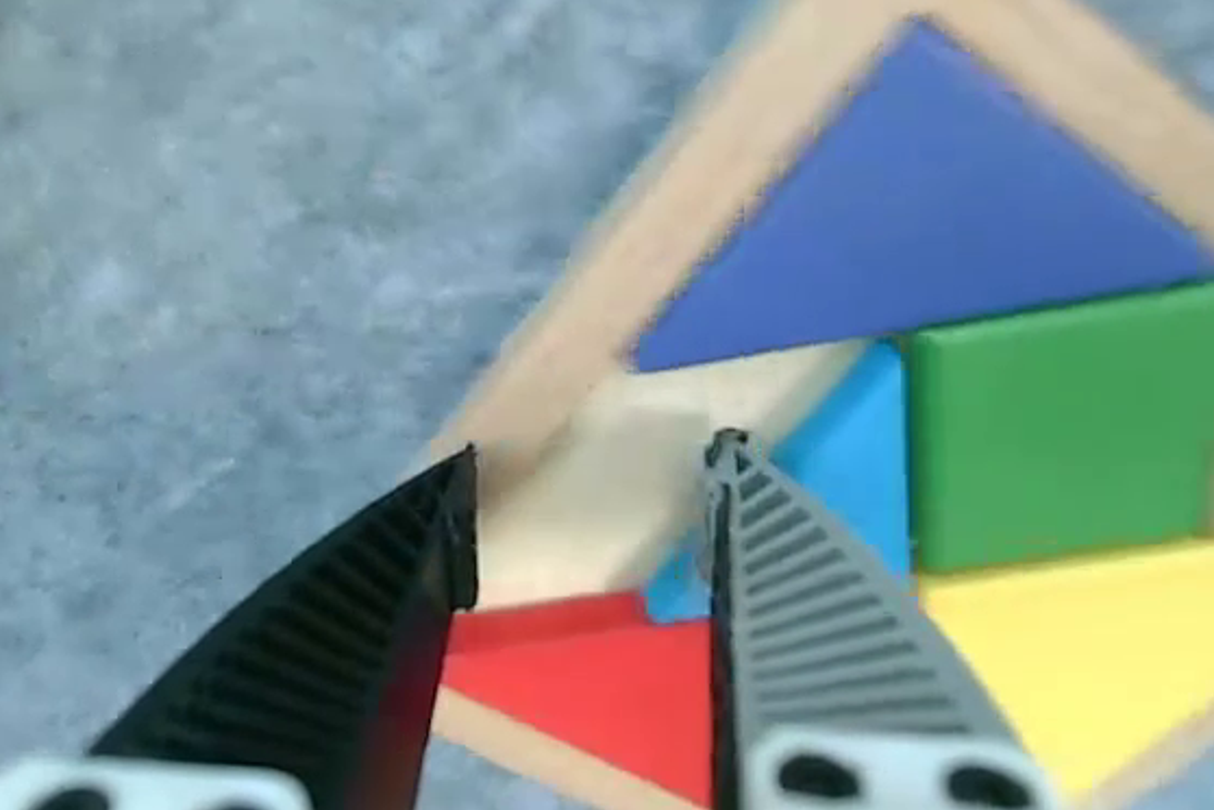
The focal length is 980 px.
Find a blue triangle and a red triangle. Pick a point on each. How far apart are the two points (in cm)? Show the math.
Blue triangle: at (938, 205), depth ≈ 10.5 cm
Red triangle: at (614, 684), depth ≈ 13.5 cm
Difference in the image plane ≈ 6.9 cm
Depth difference = 13.5 − 10.5 = 3.0 cm
Straight-line distance = √(difference in the image plane² + depth difference²) = √(6.9² + 3.0²) = 7.5 cm
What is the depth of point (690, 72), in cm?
10.8
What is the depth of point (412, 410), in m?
0.13
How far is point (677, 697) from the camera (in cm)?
13.6
